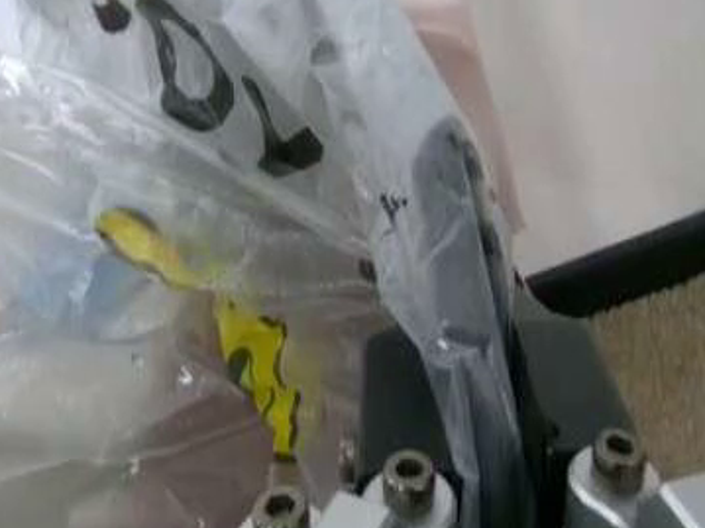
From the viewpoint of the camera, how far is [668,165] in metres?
0.459

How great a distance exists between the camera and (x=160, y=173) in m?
0.160

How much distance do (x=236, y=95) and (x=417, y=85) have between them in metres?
0.046

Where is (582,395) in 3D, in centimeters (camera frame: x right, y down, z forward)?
(3.6, 1.5, 9.6)

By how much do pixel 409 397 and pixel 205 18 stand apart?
0.075 m

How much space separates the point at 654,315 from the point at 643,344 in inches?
0.92

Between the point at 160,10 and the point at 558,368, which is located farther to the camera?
the point at 160,10

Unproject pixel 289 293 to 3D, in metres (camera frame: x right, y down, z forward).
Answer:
(-0.015, 0.006, 0.154)

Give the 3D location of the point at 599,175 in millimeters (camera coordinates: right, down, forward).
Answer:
(186, -49, 472)

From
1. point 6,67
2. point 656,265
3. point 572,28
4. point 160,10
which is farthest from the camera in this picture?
point 656,265

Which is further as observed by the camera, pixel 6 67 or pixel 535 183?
pixel 535 183

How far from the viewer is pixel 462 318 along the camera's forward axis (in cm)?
10.0

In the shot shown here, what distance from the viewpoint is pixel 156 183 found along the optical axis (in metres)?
0.161

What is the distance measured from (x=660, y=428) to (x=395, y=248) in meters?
0.439

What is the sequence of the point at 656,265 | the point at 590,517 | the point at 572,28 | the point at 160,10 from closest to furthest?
the point at 590,517 → the point at 160,10 → the point at 572,28 → the point at 656,265

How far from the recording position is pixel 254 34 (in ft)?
0.418

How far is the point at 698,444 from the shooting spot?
1.477 feet

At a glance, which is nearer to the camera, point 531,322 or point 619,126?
point 531,322

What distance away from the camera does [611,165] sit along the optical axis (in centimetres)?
46.6

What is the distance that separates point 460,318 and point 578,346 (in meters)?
0.022

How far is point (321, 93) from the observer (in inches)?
4.82

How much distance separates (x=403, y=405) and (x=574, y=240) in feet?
1.455

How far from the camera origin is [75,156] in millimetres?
170
